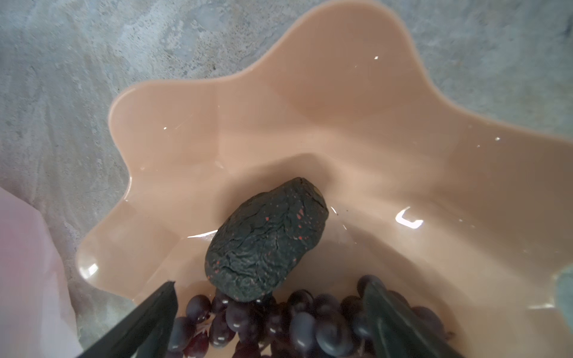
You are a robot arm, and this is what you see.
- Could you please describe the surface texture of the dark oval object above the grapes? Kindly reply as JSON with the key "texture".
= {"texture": "rough and wrinkled"}
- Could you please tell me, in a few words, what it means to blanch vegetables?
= Briefly boiling, then cooling in ice water.
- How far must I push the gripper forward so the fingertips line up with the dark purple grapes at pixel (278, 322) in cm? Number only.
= 1.6
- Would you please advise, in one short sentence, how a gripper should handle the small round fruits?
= Grip them gently, as squeezing too hard could crush them.
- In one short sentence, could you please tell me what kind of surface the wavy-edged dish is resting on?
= The dish is resting on a mottled grey surface that looks like concrete.
